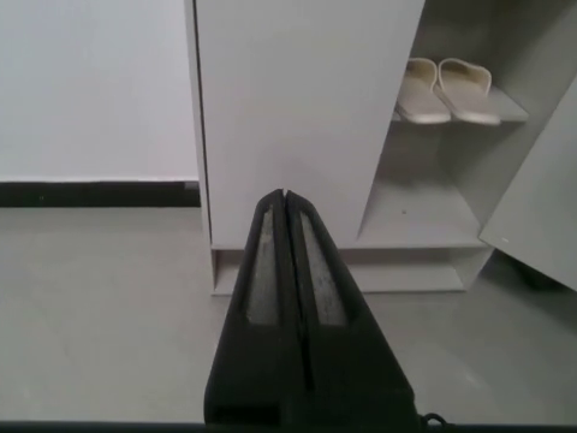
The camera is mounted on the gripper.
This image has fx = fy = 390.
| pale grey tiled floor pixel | (x=49, y=314) |
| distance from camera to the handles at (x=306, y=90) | not in this picture |
